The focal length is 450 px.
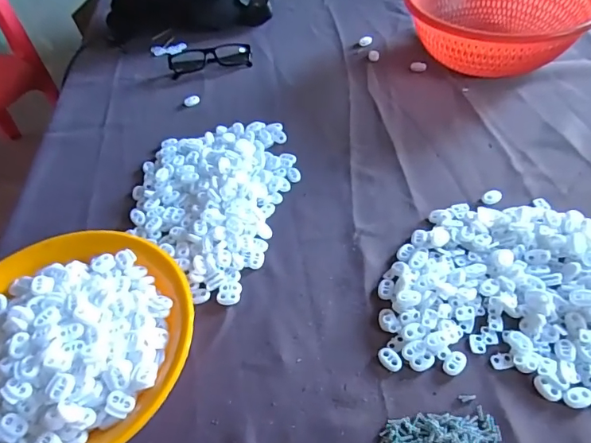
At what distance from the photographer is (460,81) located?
0.69m

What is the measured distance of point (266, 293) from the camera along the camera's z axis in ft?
1.51

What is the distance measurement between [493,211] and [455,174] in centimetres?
7.7

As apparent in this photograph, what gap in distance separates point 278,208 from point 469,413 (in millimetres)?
289

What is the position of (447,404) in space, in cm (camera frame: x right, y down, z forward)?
(12.5, 15.2, 37.2)

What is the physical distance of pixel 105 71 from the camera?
0.78 meters

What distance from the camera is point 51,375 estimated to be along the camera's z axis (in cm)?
35.5

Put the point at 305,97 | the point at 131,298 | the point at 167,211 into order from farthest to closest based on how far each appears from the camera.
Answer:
the point at 305,97, the point at 167,211, the point at 131,298

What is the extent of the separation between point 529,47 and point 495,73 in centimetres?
5.2

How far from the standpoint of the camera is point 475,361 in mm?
395

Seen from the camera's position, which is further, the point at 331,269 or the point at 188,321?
the point at 331,269

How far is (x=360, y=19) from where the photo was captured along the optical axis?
839 mm

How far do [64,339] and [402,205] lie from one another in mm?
371

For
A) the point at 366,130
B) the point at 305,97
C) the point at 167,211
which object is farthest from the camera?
the point at 305,97

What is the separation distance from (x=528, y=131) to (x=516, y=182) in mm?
102

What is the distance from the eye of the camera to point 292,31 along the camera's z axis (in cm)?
82.5

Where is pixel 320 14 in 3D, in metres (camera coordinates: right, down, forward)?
(0.046, -0.379, 0.860)

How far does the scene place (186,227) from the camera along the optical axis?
511 millimetres

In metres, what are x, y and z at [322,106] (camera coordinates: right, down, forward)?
(0.038, -0.164, 0.666)

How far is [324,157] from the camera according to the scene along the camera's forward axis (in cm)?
59.0

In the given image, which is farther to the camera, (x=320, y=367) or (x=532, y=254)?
(x=532, y=254)

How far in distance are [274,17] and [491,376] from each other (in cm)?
72.2

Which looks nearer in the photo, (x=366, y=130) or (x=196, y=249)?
(x=196, y=249)
